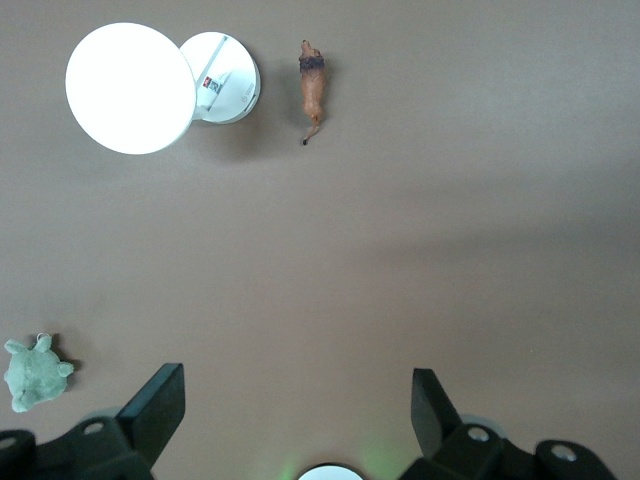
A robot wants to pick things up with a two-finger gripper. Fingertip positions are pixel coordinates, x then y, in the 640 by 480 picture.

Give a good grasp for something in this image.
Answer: [[294, 90], [331, 89]]

